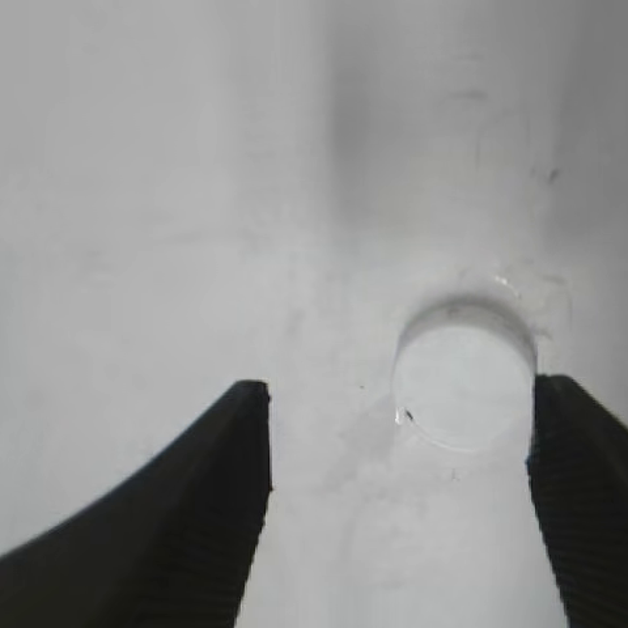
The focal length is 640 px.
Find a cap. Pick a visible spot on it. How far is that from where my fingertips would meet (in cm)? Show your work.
Where the fingertips would meet: pixel (401, 424), depth ≈ 12.1 cm
Cap: pixel (462, 376), depth ≈ 16.5 cm
Ahead = object depth - fingertip depth = 16.5 - 12.1 = 4.4 cm
Right of the fingertips ≈ 1.5 cm
Down from the fingertips ≈ -0.3 cm
Straight-line distance = √(ahead² + right² + down²) = √(4.4² + 1.5² + (-0.3)²) = 4.7 cm
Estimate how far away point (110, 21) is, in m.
0.15
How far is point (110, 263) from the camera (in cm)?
17.9
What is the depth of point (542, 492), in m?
0.11
